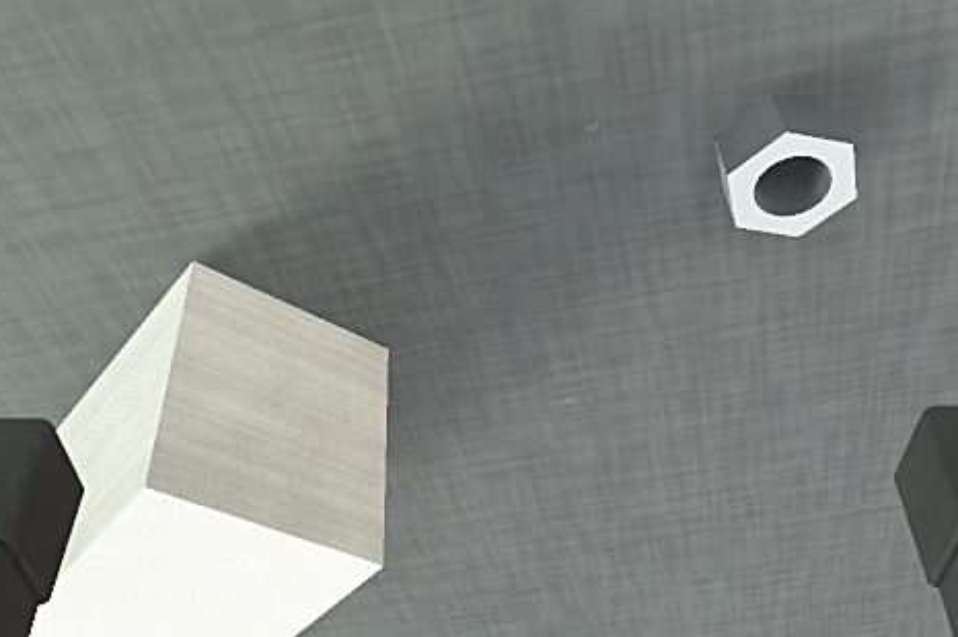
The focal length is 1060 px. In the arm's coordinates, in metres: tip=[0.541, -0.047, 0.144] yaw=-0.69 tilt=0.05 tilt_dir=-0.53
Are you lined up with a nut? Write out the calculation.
Nut: at (796, 188)
Spot straight below the gripper: (472, 113)
Offset right in the picture ≈ 0.053 m
Offset up in the picture ≈ -0.014 m
Picture right, in the arm's axes = (cos(yaw), sin(yaw)) = (cos(-0.69), sin(-0.69)) = (0.771, -0.637)
Picture up, in the arm's axes = (-sin(yaw), cos(yaw)) = (0.637, 0.771)
Move = offset right · picture right + offset up · picture up = 0.053 · (0.771, -0.637) + (-0.014) · (0.637, 0.771) = (0.032, -0.045) m
Target = tip + move = (0.541, -0.047) + (0.032, -0.045) = (0.573, -0.092) m
Distance to move = √(0.032² + (-0.045)²) = 0.055 m
Lined up (within 0.02 m)? 0.055 ≥ 0.02, so no
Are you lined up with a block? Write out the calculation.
Block: at (223, 471)
Spot straight below the gripper: (472, 113)
Offset right in the picture ≈ -0.039 m
Offset up in the picture ≈ -0.036 m
Picture right, in the arm's axes = (cos(yaw), sin(yaw)) = (cos(-0.69), sin(-0.69)) = (0.771, -0.637)
Picture up, in the arm's axes = (-sin(yaw), cos(yaw)) = (0.637, 0.771)
Move = offset right · picture right + offset up · picture up = -0.039 · (0.771, -0.637) + (-0.036) · (0.637, 0.771) = (-0.053, -0.003) m
Target = tip + move = (0.541, -0.047) + (-0.053, -0.003) = (0.488, -0.050) m
Distance to move = √((-0.053)² + (-0.003)²) = 0.053 m
Lined up (within 0.02 m)? 0.053 ≥ 0.02, so no
